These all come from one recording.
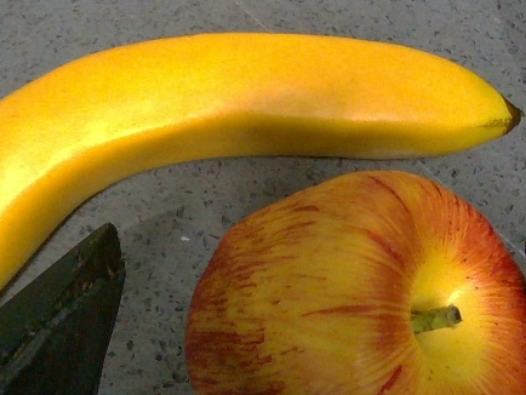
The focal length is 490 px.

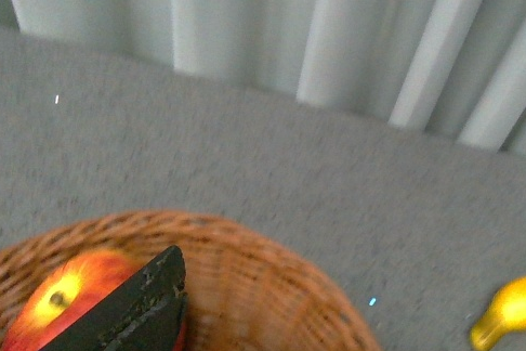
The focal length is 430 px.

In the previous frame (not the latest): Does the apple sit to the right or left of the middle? right
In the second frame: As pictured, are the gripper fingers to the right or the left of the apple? right
